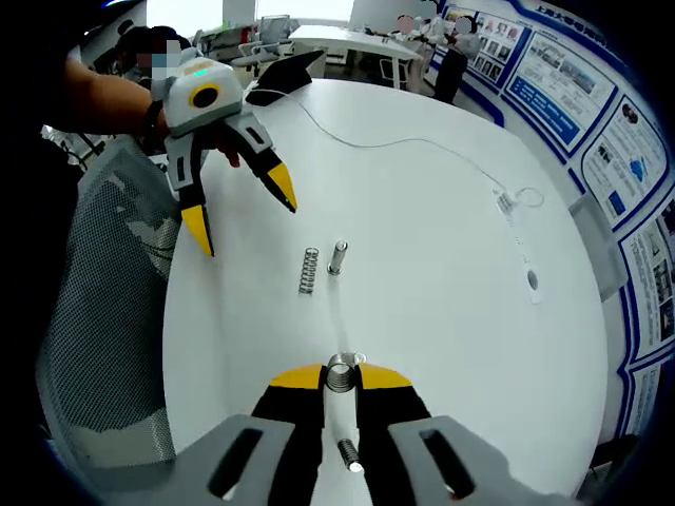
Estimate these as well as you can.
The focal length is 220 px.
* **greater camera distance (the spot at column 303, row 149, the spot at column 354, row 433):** The spot at column 303, row 149
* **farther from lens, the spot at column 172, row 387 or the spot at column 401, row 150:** The spot at column 401, row 150
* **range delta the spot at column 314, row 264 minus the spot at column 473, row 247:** -5.9 cm
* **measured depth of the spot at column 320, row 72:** 189.1 cm
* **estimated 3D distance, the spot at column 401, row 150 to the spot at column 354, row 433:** 46.6 cm
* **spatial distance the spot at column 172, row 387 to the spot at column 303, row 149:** 40.6 cm
